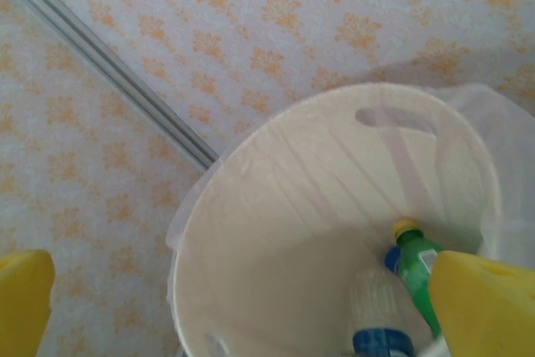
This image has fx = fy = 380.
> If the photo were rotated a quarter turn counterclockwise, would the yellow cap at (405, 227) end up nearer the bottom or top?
Top.
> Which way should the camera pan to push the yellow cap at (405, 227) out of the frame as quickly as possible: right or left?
Left.
